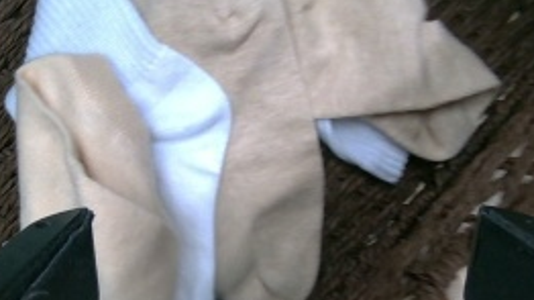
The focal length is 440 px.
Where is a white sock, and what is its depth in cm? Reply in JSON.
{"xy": [357, 141], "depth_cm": 20.8}
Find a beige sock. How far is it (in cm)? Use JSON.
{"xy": [84, 152], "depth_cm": 16.2}
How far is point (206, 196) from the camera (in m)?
0.189
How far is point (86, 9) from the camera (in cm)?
18.0
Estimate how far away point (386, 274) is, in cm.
18.5
